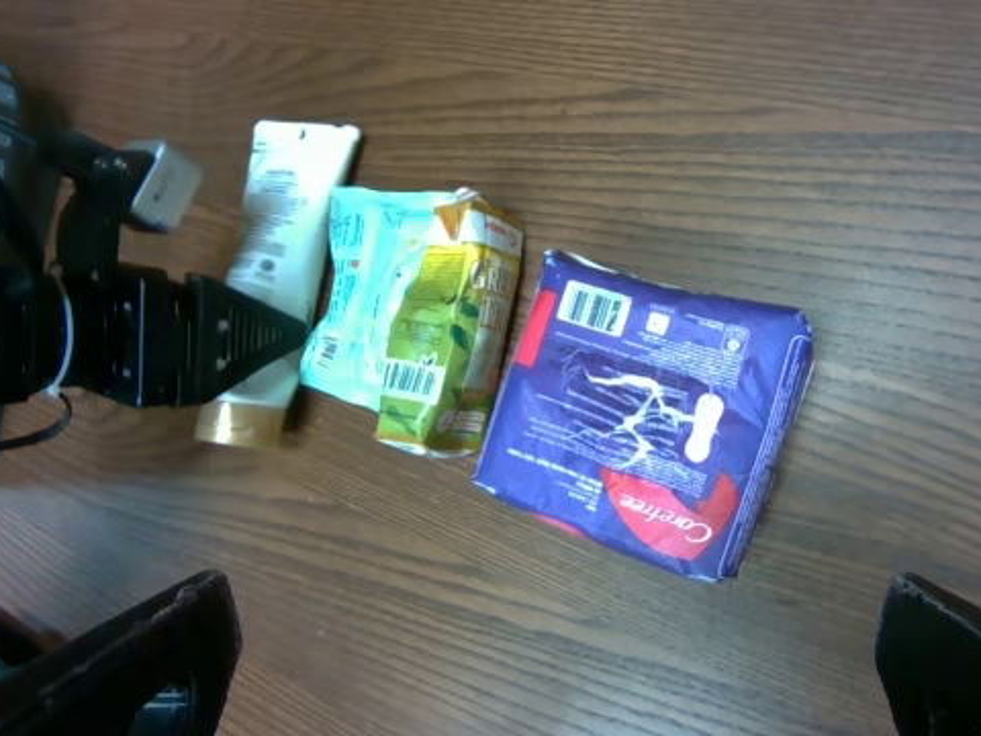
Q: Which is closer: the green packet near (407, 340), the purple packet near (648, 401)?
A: the purple packet
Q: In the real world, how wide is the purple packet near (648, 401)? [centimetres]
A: 12.5 centimetres
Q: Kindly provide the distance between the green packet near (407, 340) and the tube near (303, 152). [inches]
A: 6.6 inches
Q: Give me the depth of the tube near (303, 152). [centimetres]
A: 42.1 centimetres
